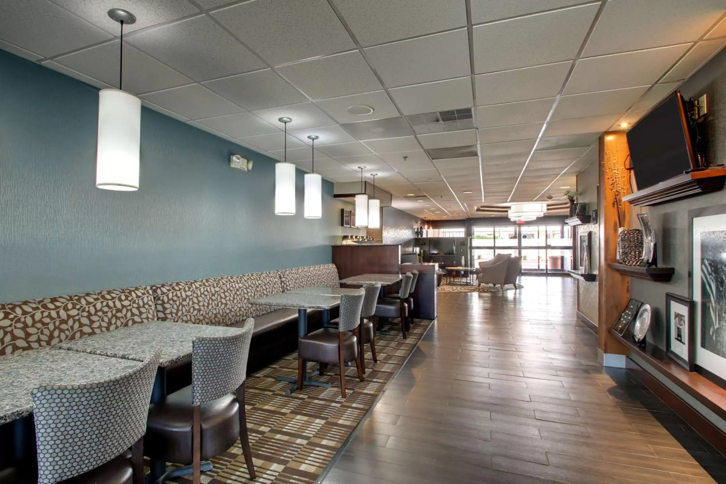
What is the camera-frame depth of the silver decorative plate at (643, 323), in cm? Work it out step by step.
Edges: (647, 303), (636, 343)
True span parallel to the image plane ≈ 38.3 cm
Span in the image = sqrt((647 - 636)^2 + (343 - 303)^2) = 41 px
Focal length ≈ 340 px
Distance = focal length * true span / span in the image = 340 * 38.3 / 41 = 317.6 cm
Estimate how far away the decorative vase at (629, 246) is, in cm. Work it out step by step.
Edges: (630, 228), (630, 265)
True span parallel to the image plane ≈ 37.8 cm
Span in the image = 265 - 228 = 37 px
Distance = focal length * true span / span in the image = 340 * 37.8 / 37 = 347.4 cm
